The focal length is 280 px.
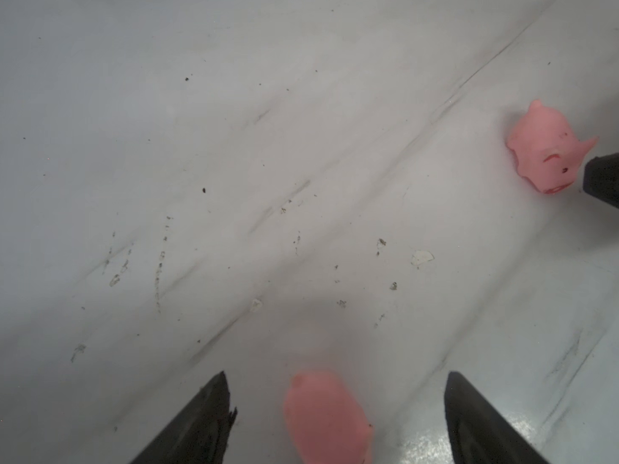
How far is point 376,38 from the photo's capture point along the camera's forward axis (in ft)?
0.640

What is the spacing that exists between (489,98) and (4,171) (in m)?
0.298

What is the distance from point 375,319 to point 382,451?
5.7cm

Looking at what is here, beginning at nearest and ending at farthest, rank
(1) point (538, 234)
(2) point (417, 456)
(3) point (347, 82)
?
(2) point (417, 456) < (1) point (538, 234) < (3) point (347, 82)

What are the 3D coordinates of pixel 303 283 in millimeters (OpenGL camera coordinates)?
(-2, -26, -155)

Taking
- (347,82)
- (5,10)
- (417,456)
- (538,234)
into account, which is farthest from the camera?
(5,10)

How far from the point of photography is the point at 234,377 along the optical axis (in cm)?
14.6

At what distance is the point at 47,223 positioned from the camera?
6.75 inches

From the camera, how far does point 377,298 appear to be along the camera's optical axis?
0.151 metres

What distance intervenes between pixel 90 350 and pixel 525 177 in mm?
253

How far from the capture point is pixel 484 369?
139 mm

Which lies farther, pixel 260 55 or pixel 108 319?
pixel 260 55

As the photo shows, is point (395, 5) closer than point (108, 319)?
No

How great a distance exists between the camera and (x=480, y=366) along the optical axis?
13.9 cm

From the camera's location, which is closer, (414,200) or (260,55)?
(414,200)

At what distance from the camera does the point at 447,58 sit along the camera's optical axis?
0.618ft

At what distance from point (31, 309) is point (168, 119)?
11.8 centimetres

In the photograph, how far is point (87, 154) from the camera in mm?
181

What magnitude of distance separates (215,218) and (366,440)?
0.126 m

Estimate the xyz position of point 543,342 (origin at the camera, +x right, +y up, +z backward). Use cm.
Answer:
(12.6, -5.5, -14.0)

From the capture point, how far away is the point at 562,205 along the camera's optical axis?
6.22 inches

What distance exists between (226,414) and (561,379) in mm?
163

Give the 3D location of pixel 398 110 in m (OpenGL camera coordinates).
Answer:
(0.059, 0.074, -0.179)
